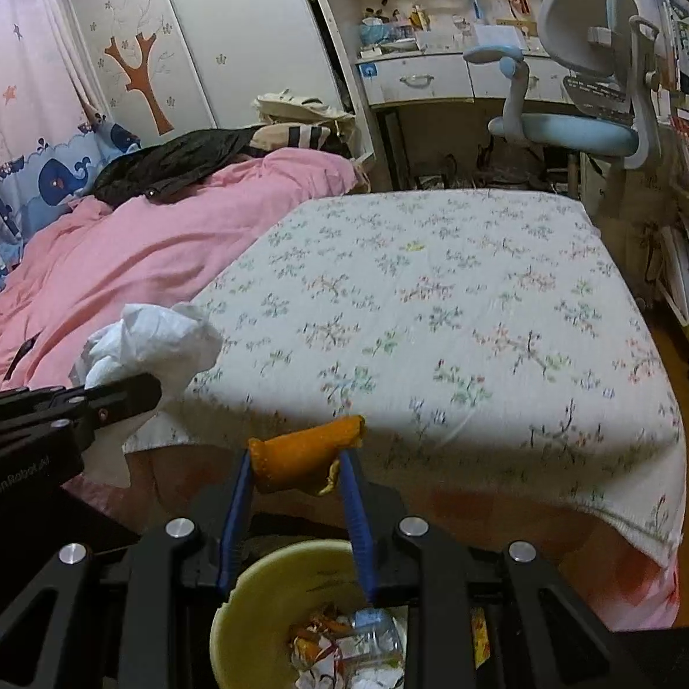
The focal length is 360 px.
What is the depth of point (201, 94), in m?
1.195
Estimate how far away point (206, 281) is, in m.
0.473
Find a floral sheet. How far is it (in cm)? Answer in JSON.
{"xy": [444, 308], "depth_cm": 29.3}
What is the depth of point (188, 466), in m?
0.415
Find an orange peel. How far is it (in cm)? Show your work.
Position in the image: (306, 457)
Opposite edges: (304, 429), (320, 495)
Size in pixels = √((320 − 304)² + (495 − 429)²) = 68 px
True size ≈ 2.5 cm
Depth = focal length × true size / size in pixels = 360 × 2.5 / 68 = 13.2 cm
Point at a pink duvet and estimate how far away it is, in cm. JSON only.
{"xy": [133, 261], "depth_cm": 46.5}
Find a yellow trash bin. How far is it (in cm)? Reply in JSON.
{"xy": [250, 612], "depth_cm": 34.3}
